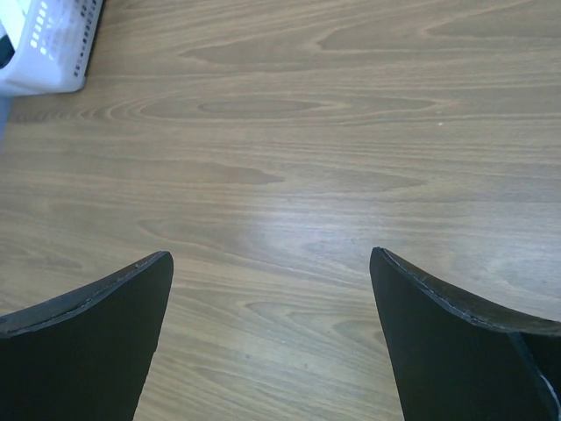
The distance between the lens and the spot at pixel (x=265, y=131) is 0.369 metres.
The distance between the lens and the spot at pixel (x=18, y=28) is 0.477 metres.
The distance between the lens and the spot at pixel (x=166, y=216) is 0.402 metres.
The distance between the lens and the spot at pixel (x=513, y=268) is 0.258 metres.
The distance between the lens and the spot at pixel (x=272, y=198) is 0.351 metres.
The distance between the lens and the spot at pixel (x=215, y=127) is 0.397 metres.
